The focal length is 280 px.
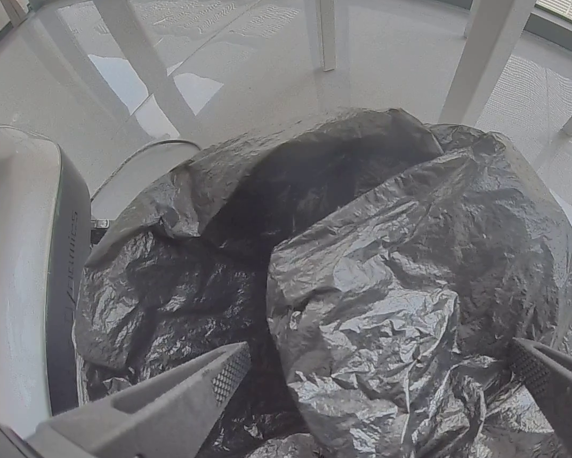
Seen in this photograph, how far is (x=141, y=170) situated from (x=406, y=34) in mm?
601

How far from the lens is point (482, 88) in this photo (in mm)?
152

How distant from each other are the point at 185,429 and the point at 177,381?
0.042ft

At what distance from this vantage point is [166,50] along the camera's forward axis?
0.615 metres

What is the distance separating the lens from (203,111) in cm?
49.2

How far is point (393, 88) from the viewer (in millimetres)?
433

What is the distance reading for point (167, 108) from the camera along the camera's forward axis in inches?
20.34

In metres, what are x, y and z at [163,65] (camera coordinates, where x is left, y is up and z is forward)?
(0.307, 0.361, 0.586)

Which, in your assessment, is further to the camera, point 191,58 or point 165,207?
point 191,58

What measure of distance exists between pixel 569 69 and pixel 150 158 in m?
0.945

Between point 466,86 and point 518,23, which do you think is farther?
point 466,86

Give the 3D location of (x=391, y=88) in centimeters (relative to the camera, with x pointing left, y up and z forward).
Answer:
(-17.7, 25.5, 43.4)

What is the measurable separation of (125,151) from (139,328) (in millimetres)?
469

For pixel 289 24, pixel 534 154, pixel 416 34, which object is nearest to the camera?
pixel 534 154

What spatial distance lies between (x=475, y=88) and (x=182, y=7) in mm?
936

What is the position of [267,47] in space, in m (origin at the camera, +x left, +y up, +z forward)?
(0.062, 0.386, 0.542)

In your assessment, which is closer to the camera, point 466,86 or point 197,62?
point 466,86

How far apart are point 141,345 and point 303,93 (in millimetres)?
460

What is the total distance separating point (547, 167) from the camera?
30.8 centimetres

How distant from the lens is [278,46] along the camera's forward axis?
1.765 ft

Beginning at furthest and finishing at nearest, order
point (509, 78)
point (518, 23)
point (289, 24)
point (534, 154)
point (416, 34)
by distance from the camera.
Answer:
point (289, 24)
point (416, 34)
point (509, 78)
point (534, 154)
point (518, 23)

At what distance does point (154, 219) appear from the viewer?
0.117 m

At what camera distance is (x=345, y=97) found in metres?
0.446
